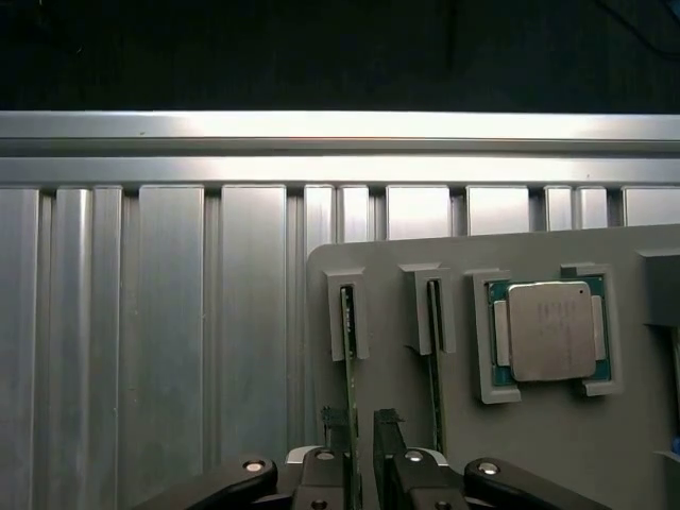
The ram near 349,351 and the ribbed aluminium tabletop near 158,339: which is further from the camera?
ribbed aluminium tabletop

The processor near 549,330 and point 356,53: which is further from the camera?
point 356,53

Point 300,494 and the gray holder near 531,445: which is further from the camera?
gray holder near 531,445

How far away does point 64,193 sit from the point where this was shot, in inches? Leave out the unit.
7.9

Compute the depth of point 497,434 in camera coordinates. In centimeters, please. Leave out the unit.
19.0

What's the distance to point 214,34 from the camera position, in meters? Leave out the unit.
1.064

